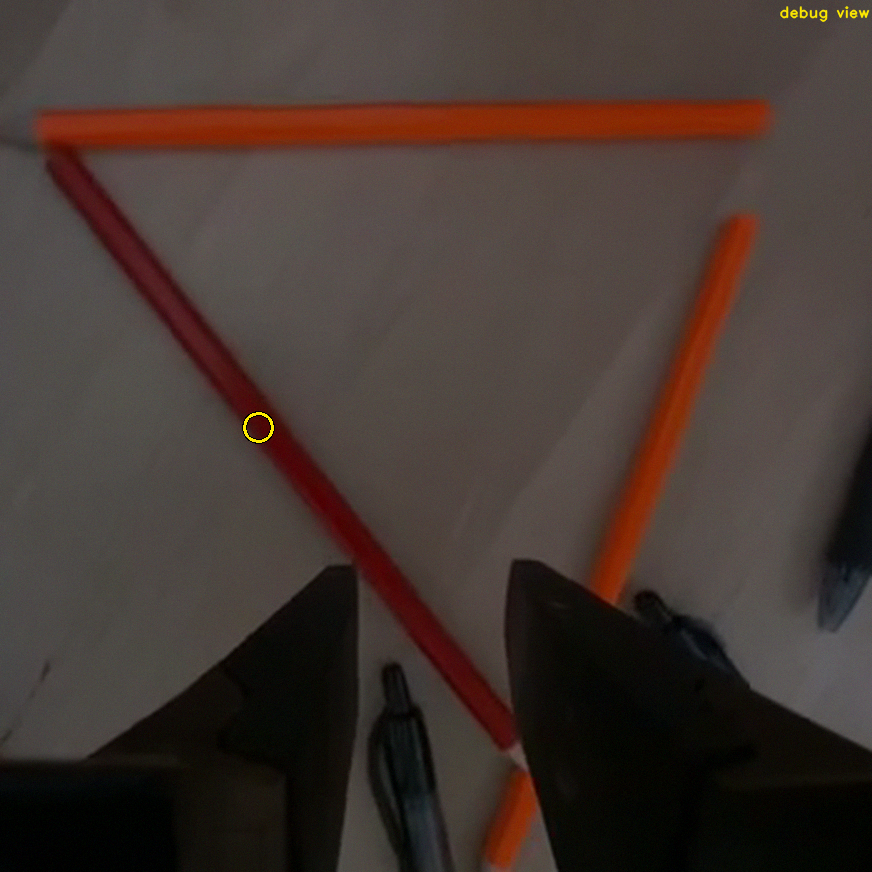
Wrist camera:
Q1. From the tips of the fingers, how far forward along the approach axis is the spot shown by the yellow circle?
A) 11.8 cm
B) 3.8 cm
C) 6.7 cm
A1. C

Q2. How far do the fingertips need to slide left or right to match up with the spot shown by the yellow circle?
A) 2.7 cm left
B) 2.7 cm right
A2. A

